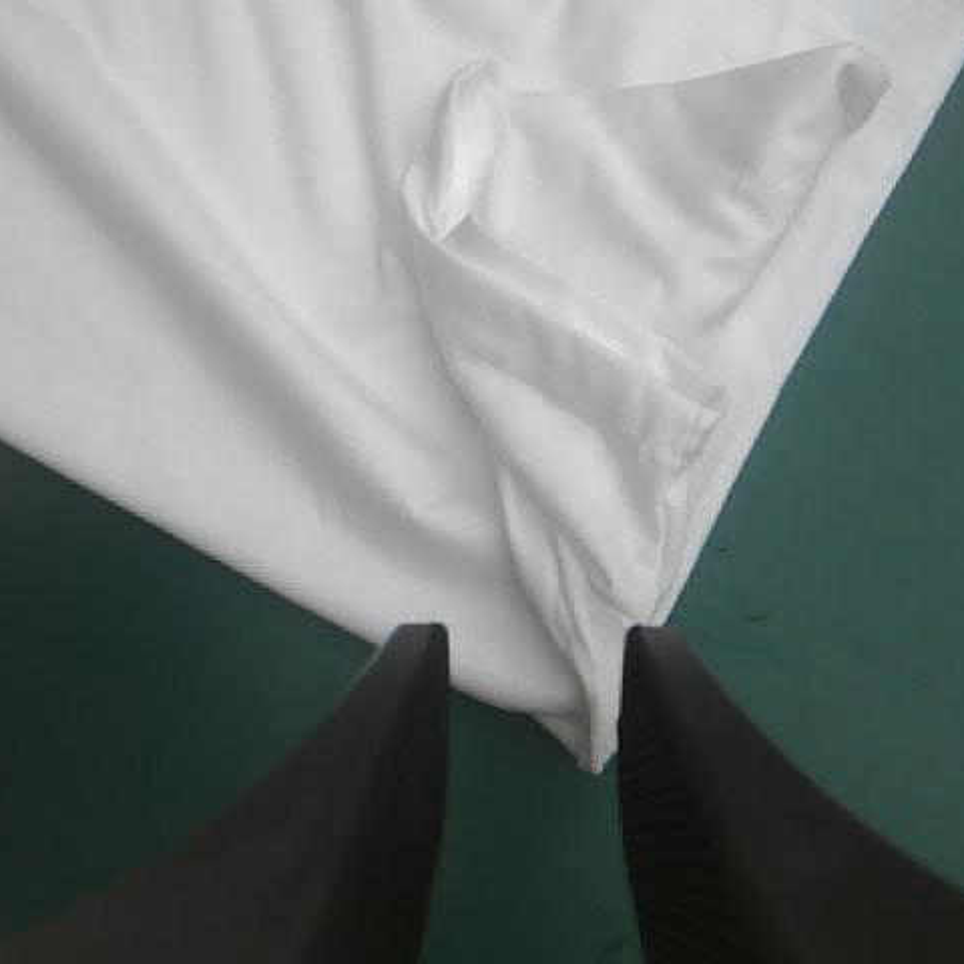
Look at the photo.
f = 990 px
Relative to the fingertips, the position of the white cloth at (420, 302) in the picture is higher.
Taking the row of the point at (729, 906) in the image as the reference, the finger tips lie above it.
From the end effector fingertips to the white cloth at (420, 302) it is 0.208 meters.
